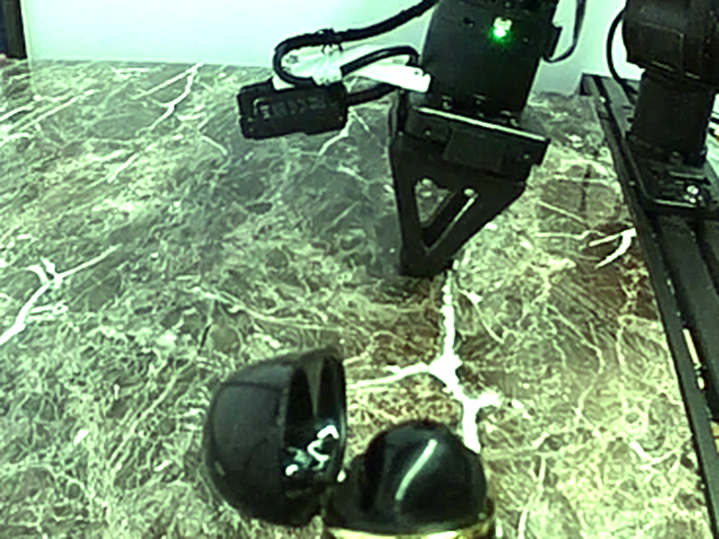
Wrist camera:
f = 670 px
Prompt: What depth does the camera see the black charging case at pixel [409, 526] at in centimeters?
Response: 7.2 cm.

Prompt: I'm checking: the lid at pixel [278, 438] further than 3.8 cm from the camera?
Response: Yes.

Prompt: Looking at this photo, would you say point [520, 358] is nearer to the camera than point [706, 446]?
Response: No.

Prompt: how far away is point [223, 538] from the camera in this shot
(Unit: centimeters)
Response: 22.4 cm.

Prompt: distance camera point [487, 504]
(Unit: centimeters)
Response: 7.8 cm.

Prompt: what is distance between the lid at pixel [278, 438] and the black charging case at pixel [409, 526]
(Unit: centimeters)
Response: 1.8 cm.

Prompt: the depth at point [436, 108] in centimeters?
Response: 28.5 cm.

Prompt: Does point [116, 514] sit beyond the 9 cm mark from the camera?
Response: Yes.

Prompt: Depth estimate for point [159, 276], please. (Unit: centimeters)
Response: 35.8 cm.

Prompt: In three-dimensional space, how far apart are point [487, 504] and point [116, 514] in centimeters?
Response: 19.5 cm.

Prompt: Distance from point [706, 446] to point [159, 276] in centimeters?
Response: 28.7 cm.

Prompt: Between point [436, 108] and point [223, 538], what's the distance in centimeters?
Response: 19.5 cm.

